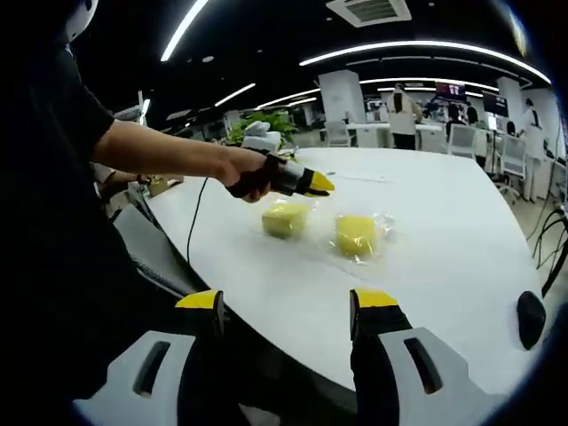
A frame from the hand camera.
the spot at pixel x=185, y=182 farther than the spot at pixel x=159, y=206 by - 17.3 inches
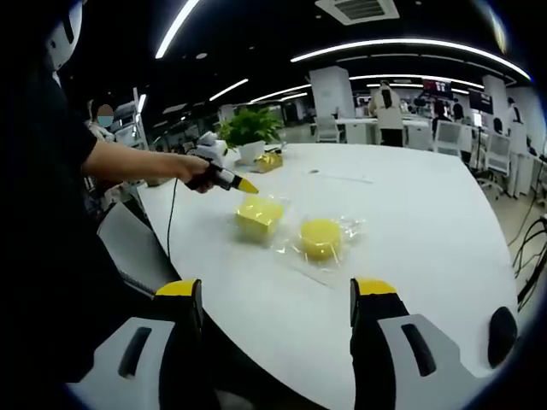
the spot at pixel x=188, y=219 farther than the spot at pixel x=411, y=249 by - 11.8 inches
